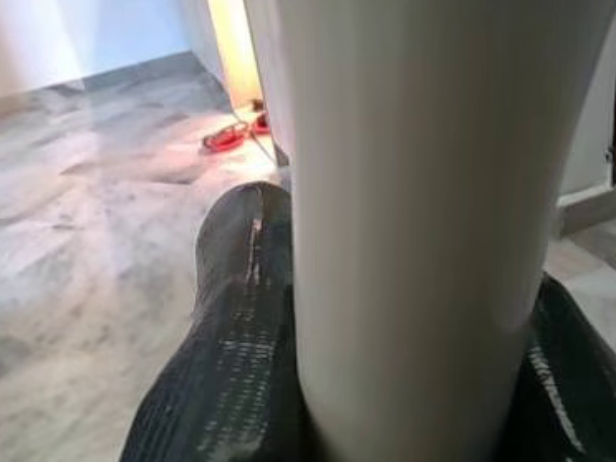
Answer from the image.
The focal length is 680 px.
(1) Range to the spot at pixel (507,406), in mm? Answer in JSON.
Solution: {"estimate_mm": 62}
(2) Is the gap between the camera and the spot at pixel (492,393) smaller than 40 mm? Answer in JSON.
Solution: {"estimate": false}
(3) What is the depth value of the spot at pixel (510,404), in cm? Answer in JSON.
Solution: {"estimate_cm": 6}
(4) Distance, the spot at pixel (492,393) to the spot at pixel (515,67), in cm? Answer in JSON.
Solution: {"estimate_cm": 3}
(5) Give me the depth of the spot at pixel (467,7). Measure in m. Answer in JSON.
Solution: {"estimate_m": 0.06}
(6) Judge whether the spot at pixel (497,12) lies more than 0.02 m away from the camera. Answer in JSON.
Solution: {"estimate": true}
